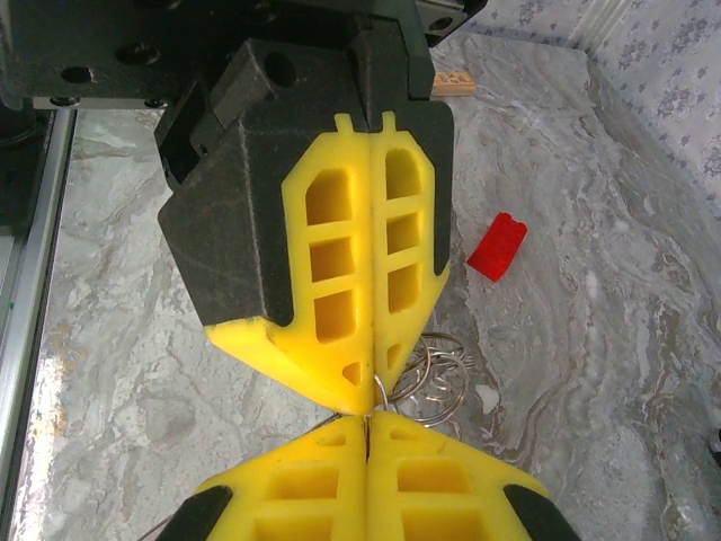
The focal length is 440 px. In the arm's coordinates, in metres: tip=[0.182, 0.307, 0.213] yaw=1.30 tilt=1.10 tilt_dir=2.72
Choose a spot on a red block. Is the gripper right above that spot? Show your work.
Red block: at (497, 247)
Where the gripper would land: (270, 535)
Error right in the picture ≈ 0.170 m
Error up in the picture ≈ 0.218 m
Picture right, in the arm's axes = (cos(yaw), sin(yaw)) = (cos(1.30), sin(1.30)) = (0.267, 0.964)
Picture up, in the arm's axes = (-sin(yaw), cos(yaw)) = (-0.964, 0.267)
Move = error right × picture right + error up × picture up = 0.170 × (0.267, 0.964) + 0.218 × (-0.964, 0.267) = (-0.165, 0.222) m
Goal = tip + move = (0.182, 0.307) + (-0.165, 0.222) = (0.017, 0.529) m
Distance to move = √((-0.165)² + 0.222²) = 0.277 m
Lined up (within 0.02 m)? 0.277 ≥ 0.02, so no
